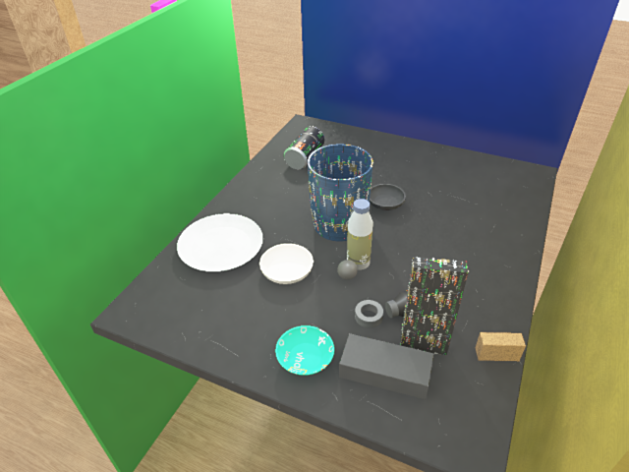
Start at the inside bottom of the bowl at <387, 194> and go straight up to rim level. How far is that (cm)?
roughly 2.0 cm
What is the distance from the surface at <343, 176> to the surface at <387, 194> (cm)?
roughly 14.2 cm
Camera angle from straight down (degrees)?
roughly 48 degrees
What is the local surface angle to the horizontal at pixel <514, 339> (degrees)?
roughly 1 degree
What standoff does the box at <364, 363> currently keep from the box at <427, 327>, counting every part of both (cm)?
roughly 1.9 cm
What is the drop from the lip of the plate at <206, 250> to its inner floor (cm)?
roughly 1.6 cm
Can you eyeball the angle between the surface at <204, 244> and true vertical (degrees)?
roughly 90 degrees
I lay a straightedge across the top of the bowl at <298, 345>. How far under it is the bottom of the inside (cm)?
roughly 2.1 cm
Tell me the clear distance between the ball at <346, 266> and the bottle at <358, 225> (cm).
roughly 0.6 cm
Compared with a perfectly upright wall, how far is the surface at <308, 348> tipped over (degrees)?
roughly 89 degrees
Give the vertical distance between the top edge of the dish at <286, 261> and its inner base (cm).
roughly 2.1 cm
